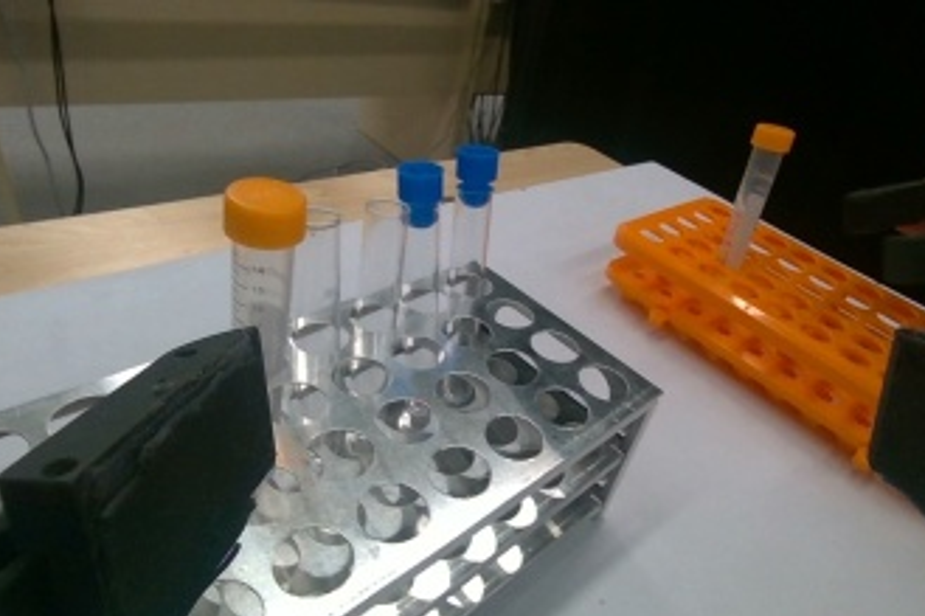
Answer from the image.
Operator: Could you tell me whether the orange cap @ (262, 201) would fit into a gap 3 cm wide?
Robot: yes
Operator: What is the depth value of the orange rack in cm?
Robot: approximately 34.5 cm
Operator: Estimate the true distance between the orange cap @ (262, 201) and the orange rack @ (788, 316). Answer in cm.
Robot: approximately 29.3 cm
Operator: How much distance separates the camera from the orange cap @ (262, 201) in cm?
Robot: approximately 15.5 cm
